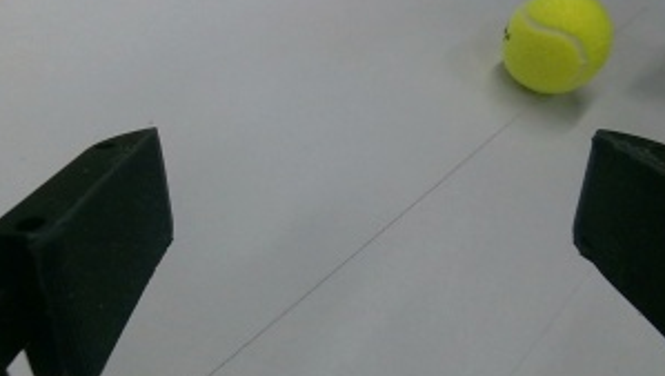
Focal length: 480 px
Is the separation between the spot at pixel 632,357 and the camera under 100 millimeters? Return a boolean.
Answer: False
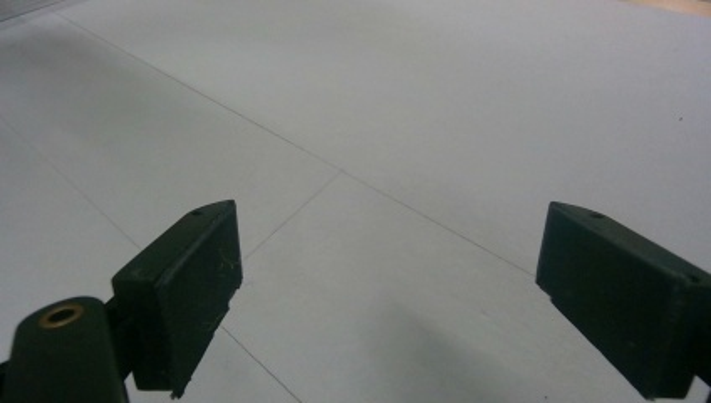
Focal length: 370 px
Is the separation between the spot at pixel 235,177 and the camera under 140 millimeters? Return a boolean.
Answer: False
